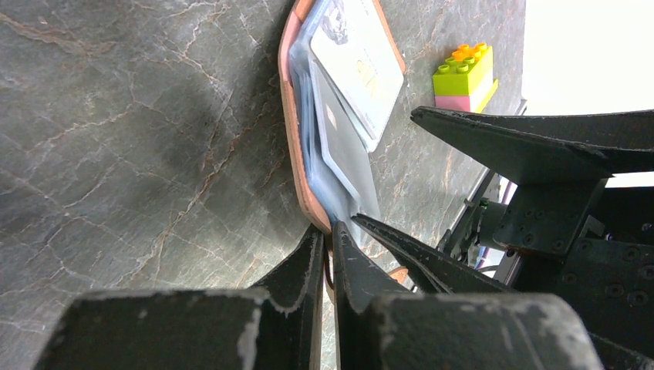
Question: Any idea how wide the green-and-orange toy brick @ 457,77 is, in mm? A rough figure will do. Just the number.
Answer: 35

